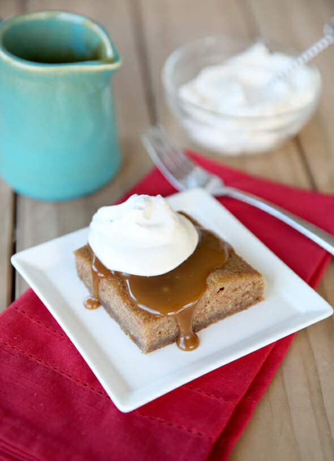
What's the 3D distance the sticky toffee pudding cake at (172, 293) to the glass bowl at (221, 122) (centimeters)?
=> Approximately 14.7 centimeters.
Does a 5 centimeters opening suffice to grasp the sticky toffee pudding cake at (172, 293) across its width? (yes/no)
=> No
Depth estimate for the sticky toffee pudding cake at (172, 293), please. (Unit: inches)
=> I'd estimate 13.7 inches.
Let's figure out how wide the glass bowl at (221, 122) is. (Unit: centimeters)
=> About 9.4 centimeters across.
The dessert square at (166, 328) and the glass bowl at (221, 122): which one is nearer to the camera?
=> the dessert square
